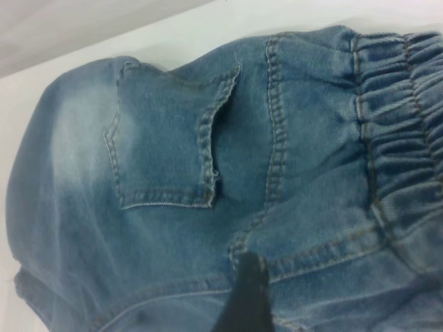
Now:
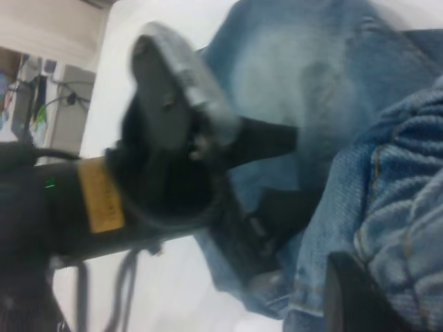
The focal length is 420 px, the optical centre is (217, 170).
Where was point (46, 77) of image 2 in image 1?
out of view
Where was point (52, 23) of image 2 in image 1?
out of view
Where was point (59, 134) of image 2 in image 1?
out of view
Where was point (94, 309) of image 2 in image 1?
out of view
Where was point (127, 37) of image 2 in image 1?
out of view
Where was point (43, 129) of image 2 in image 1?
out of view
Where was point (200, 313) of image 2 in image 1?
out of view
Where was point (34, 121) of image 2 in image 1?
out of view
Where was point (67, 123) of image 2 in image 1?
out of view
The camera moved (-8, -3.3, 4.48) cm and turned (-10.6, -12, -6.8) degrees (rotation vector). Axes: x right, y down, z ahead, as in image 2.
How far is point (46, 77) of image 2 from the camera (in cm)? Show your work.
Match in image 1: out of view, so can't triangulate
Depth by eye ~ 173.2 cm
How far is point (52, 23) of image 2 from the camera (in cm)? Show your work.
Match in image 1: out of view, so can't triangulate
Depth by eye ~ 86.5 cm
